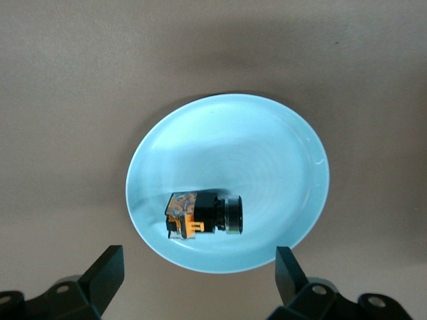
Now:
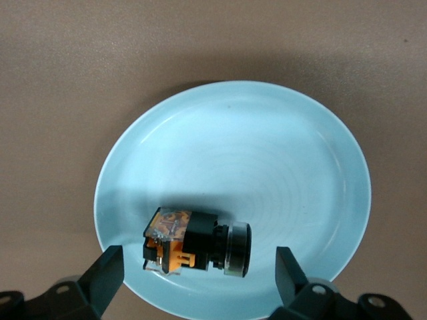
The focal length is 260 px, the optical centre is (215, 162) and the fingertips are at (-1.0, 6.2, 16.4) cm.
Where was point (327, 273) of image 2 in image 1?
[305, 226]
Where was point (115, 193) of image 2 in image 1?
[139, 186]
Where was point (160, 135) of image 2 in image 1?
[166, 140]
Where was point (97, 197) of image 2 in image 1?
[127, 192]
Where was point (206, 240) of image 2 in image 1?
[210, 211]
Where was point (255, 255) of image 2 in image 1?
[250, 219]
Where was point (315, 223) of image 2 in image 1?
[292, 189]
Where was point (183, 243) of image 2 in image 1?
[194, 216]
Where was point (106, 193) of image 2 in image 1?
[133, 188]
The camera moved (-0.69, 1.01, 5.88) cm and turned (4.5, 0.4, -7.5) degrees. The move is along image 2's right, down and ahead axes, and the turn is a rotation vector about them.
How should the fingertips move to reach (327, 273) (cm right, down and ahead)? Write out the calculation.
In image 1: (305, 226)
Lens distortion: small
Corrected for the turn = (305, 226) rotated by (-4.5, -0.4, 7.5) degrees = (294, 259)
Parallax in x = 294 - 327 = -33 px
Pixels from centre = 294 - 215 = 79 px
Depth = (focal length * move right - pixels from centre * move ahead) / parallax = (260 * (-0.69) - 79 * 5.88) / (-33) = (-179.4 - 464.52) / (-33) = -643.92 / (-33) = 19.5 cm
Right of the camera = (x - centre x) * depth / focal length = (327 - 215) * 19.5 / 260 = 8.4 cm
Down from the camera = (y - centre y) * depth / focal length = (273 - 162) * 19.5 / 260 = 8.3 cm
Offset = (right, down, depth) - fingertips = (8.4, 8.3, 19.5) - (-1.0, 6.2, 16.4) = (9.4, 2.1, 3.1) cm
Would the fingertips close on that exact spot? no
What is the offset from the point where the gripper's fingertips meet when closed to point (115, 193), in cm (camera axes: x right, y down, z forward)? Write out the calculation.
In image 1: (139, 186)
Lens distortion: small
Corrected for the turn = (139, 186) rotated by (-4.5, -0.4, 7.5) degrees = (132, 196)
Parallax in x = 132 - 115 = 17 px
Pixels from centre = 132 - 215 = -83 px
Depth = (focal length * move right - pixels from centre * move ahead) / parallax = (260 * (-0.69) - (-83) * 5.88) / 17 = (-179.4 - (-488.04)) / 17 = 308.64 / 17 = 18.2 cm
Right of the camera = (x - centre x) * depth / focal length = (115 - 215) * 18.2 / 260 = -7.0 cm
Down from the camera = (y - centre y) * depth / focal length = (193 - 162) * 18.2 / 260 = 2.2 cm
Offset = (right, down, depth) - fingertips = (-7.0, 2.2, 18.2) - (-1.0, 6.2, 16.4) = (-6.0, -4.0, 1.8) cm
Would the fingertips close on that exact spot? no
